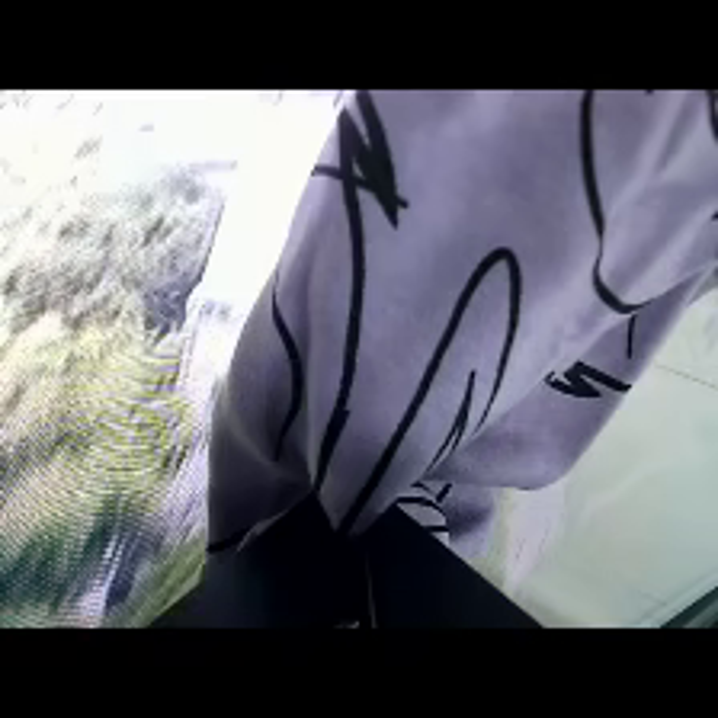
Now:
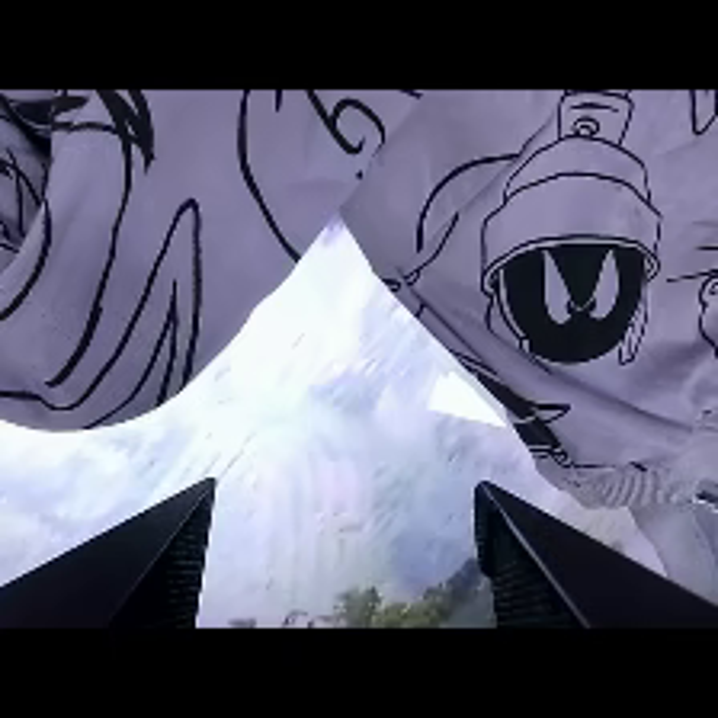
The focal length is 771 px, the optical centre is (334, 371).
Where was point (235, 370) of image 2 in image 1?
out of view
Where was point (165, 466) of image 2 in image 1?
out of view
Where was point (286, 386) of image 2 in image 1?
out of view
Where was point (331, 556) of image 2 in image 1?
out of view
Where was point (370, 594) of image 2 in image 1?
out of view
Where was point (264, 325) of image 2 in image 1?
out of view
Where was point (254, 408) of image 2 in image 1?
out of view
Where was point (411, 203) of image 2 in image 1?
out of view
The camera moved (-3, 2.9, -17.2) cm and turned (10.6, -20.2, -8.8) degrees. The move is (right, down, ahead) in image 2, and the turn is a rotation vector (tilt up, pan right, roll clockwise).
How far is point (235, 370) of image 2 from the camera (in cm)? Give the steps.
In image 1: out of view, so can't triangulate
Depth ≈ 29.7 cm
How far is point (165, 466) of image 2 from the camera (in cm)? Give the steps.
In image 1: out of view, so can't triangulate
Depth ≈ 29.9 cm
